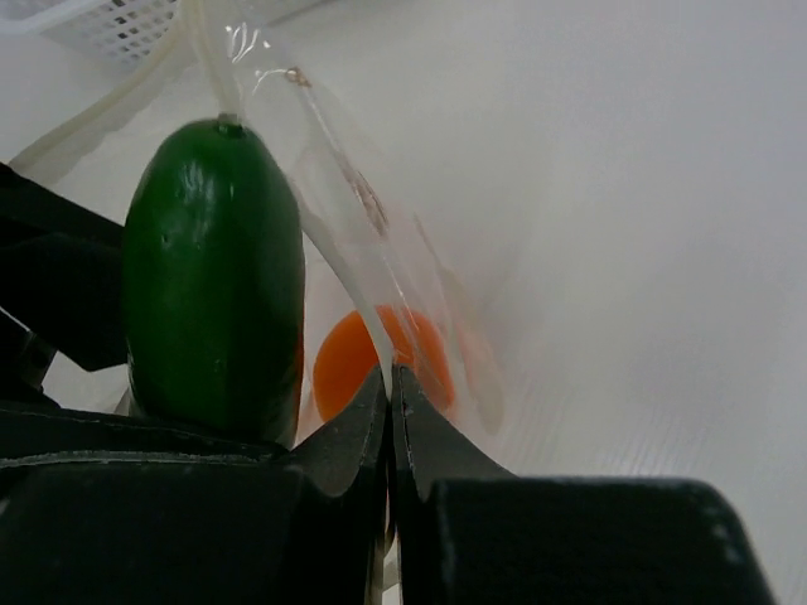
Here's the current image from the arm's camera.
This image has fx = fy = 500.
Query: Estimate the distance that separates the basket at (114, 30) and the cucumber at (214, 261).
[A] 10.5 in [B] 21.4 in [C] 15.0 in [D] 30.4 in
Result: [C]
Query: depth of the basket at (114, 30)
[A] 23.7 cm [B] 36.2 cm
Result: [B]
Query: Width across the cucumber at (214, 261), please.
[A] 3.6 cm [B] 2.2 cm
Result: [A]
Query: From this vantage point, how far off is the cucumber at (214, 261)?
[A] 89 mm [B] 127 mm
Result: [A]
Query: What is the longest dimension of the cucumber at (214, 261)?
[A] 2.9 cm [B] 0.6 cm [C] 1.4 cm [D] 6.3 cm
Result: [D]
